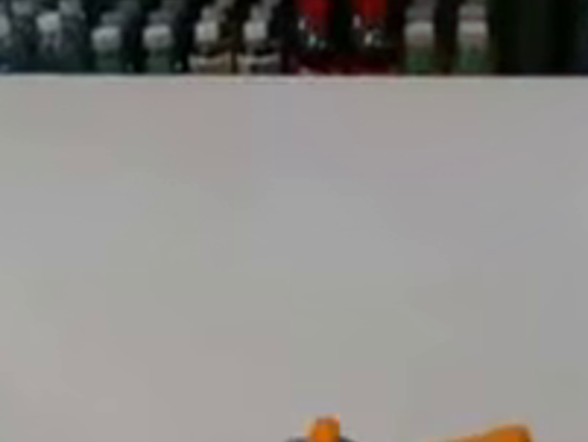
The surface at (258, 405) sits 315mm from the camera.
The distance from the camera to the surface at (226, 253) is 399mm.
Of the two, the surface at (48, 24) and the surface at (378, 379), the farther is the surface at (48, 24).
The depth at the surface at (314, 393) is 318mm.
Along the camera's viewing axis, the surface at (408, 399) is 312mm out.
In camera coordinates, the surface at (95, 417) has a depth of 315mm.
